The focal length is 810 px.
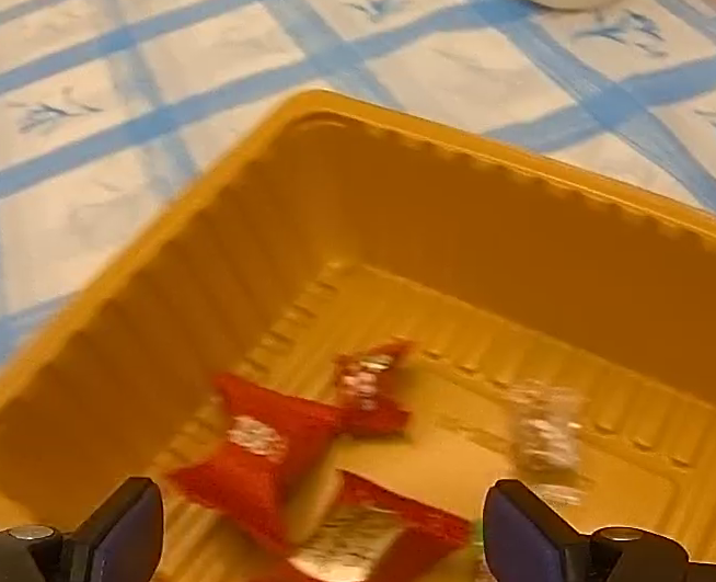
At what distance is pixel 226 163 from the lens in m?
0.313

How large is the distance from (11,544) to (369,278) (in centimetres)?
26.7

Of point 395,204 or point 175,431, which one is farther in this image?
point 395,204

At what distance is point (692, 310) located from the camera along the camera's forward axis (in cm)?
27.3

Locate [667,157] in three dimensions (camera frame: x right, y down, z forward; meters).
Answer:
(0.154, -0.066, 0.382)

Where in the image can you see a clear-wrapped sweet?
[543, 430]

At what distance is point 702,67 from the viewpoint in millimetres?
432

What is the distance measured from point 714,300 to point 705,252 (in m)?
0.019

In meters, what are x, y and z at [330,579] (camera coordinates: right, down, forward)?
(-0.008, 0.083, 0.227)

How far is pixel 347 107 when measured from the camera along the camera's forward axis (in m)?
0.325

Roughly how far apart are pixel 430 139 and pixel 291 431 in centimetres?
12.0

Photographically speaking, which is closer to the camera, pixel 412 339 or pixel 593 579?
pixel 593 579

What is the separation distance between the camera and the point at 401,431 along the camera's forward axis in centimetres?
29.7

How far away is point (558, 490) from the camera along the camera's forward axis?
0.886ft

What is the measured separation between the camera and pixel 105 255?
379 mm

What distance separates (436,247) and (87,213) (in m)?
0.187

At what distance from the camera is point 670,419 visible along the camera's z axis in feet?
0.935

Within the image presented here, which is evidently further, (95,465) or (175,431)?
(175,431)
